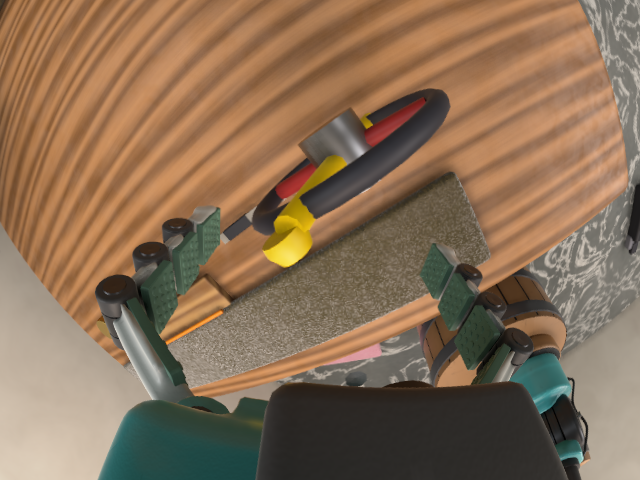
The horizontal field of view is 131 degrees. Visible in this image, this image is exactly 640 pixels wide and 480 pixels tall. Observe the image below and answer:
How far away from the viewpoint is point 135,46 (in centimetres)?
28.9

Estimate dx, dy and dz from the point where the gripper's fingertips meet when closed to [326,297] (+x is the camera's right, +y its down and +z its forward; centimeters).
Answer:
(0.7, 9.2, 30.0)

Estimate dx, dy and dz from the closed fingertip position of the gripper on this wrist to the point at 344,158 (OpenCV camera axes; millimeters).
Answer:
(14, -60, 43)

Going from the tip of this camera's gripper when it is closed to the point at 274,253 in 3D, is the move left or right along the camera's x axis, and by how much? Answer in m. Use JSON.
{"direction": "left", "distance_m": 0.026}

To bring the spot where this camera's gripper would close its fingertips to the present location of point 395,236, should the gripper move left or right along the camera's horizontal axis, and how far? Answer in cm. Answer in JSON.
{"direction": "right", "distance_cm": 10.3}

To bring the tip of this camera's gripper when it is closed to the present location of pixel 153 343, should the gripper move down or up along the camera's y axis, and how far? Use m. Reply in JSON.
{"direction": "down", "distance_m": 0.025}

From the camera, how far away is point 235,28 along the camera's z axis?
0.284 meters

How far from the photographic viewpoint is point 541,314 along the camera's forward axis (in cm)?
43.1

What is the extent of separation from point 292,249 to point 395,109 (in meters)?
0.182

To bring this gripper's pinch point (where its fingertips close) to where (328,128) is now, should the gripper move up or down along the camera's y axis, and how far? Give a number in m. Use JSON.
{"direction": "up", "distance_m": 0.079}

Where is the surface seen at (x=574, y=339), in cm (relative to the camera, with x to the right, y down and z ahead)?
(205.6, 80.4, 149.2)

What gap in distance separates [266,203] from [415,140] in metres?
0.142

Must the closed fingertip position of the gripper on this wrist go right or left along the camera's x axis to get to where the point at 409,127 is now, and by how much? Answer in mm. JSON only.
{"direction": "right", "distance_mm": 42}

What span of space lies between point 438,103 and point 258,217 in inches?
5.36

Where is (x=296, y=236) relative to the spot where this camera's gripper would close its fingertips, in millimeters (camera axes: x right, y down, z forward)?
(-15, -3, -12)

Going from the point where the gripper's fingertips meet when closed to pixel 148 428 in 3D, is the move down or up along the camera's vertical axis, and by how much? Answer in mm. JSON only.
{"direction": "down", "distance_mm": 27}

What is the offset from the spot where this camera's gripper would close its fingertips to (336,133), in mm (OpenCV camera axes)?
(8, -76, 36)

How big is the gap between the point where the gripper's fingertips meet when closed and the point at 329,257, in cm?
26.4

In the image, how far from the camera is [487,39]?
0.260 m

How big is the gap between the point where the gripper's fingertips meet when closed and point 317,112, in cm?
25.1
